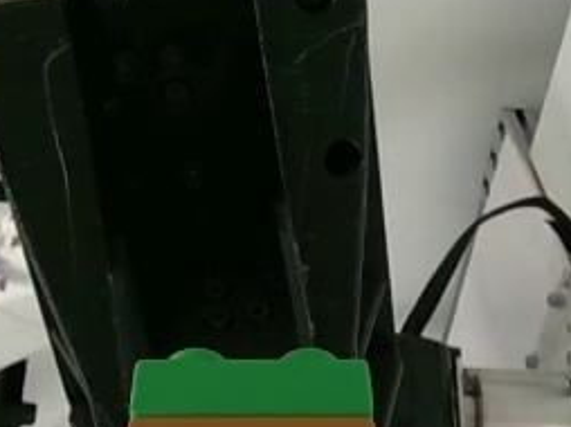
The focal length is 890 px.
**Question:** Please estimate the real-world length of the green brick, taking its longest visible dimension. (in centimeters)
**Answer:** about 3.1 cm

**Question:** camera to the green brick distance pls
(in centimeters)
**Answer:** about 11.7 cm

